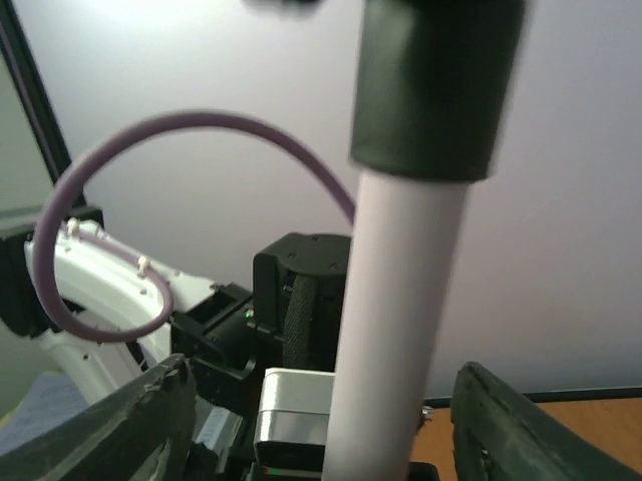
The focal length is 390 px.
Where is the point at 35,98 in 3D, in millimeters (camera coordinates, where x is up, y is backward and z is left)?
(225, -622, 457)

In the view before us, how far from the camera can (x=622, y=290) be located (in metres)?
0.62

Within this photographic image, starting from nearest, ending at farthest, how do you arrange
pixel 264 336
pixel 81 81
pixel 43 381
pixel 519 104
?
pixel 264 336 → pixel 519 104 → pixel 81 81 → pixel 43 381

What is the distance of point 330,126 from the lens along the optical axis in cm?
58.9

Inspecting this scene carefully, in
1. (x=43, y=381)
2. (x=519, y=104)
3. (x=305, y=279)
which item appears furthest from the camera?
(x=43, y=381)

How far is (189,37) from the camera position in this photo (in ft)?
1.87

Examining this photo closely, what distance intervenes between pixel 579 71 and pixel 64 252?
2.139 ft

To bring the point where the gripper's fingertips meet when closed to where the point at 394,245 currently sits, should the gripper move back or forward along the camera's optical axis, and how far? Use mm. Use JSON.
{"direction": "back", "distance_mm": 32}

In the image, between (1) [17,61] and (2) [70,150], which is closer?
(1) [17,61]

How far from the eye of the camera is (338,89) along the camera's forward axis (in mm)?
571

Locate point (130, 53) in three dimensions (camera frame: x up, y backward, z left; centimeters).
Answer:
(28.2, -59.1, 28.9)

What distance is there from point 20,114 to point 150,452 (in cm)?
75.7

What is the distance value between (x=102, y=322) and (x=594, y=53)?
2.257 ft

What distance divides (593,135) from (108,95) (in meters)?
0.73

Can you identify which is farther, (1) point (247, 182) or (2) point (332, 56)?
(1) point (247, 182)

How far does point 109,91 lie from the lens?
61.7 cm

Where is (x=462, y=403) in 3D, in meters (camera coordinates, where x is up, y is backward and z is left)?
(-0.038, -0.090, -0.033)

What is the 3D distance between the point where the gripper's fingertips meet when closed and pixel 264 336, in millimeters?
157

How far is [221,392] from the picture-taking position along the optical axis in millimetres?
259

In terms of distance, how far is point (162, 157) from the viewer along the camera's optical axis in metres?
0.64

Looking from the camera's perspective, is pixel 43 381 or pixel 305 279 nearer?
pixel 305 279

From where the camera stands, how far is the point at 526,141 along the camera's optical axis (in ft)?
1.86

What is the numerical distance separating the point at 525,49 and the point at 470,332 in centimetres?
44.7

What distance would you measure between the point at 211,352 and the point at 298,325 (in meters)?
0.08

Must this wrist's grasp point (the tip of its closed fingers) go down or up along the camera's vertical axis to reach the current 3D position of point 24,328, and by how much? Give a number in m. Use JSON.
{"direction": "down", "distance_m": 0.053}

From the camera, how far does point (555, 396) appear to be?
0.65 m

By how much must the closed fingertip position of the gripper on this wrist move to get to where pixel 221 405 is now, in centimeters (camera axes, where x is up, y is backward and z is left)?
(-8.0, -16.9, 6.9)
